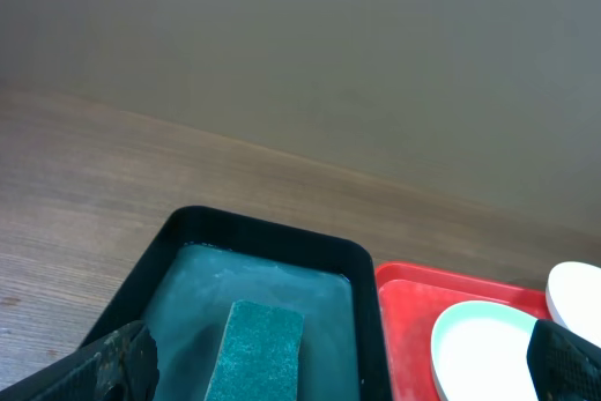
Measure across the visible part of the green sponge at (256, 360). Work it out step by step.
Physical size ≈ 5.0 cm
Opposite edges: (218, 357), (297, 364)
Size in pixels = √((297 − 218)² + (364 − 357)²) = 79 px
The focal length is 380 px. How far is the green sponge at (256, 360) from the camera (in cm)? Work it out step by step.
Distance from the camera = focal length × physical size ÷ size in pixels = 380 × 5.0 ÷ 79 = 24.1 cm
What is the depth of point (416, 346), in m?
0.331
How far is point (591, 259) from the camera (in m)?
0.601
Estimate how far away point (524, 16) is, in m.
0.508
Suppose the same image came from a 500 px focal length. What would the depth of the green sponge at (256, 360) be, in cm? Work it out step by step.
Distance from the camera = focal length × physical size ÷ size in pixels = 500 × 5.0 ÷ 79 = 31.6 cm
